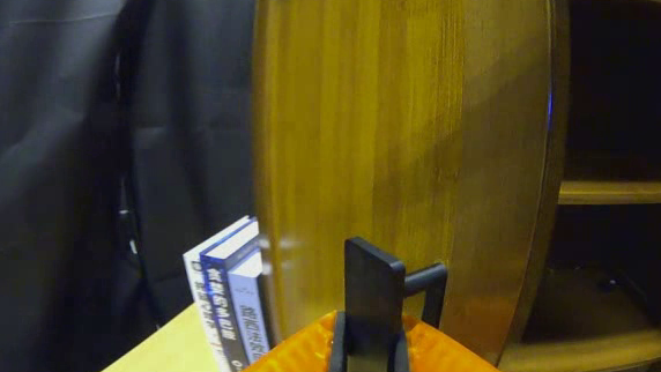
what depth is point (72, 272) at
[inches]
Answer: 20.8 inches.
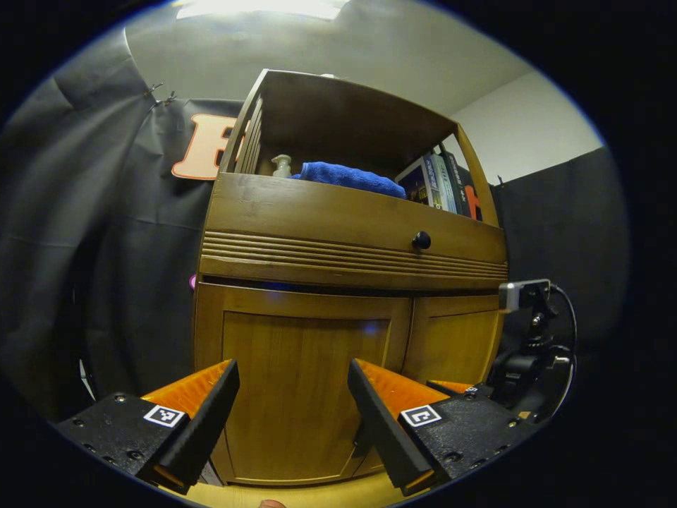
what depth is point (464, 331) at
[inches]
Answer: 13.1 inches.
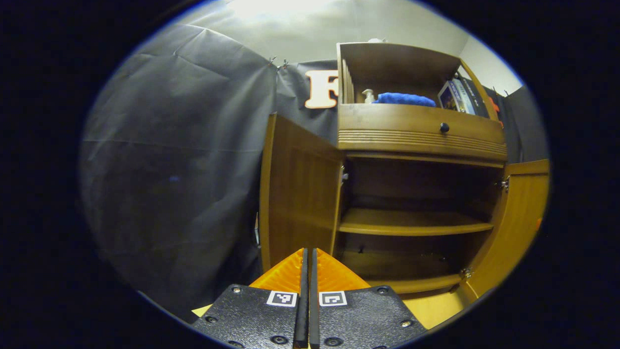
what depth is point (181, 164) at
[inches]
Answer: 14.5 inches.
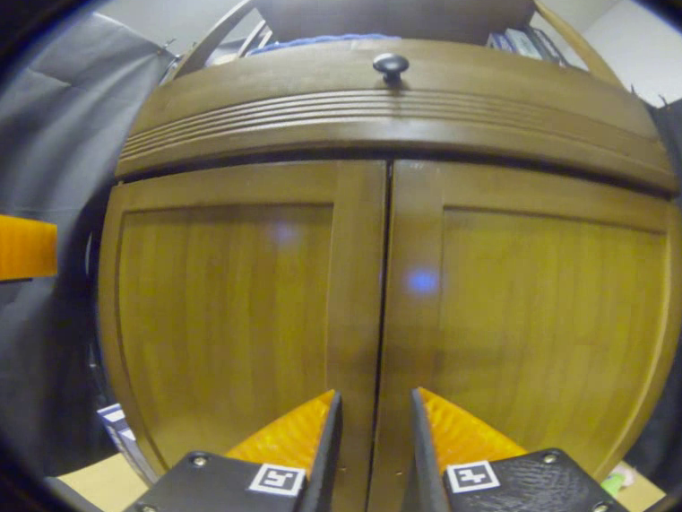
what depth is point (253, 101) at
[inches]
Answer: 7.3 inches.
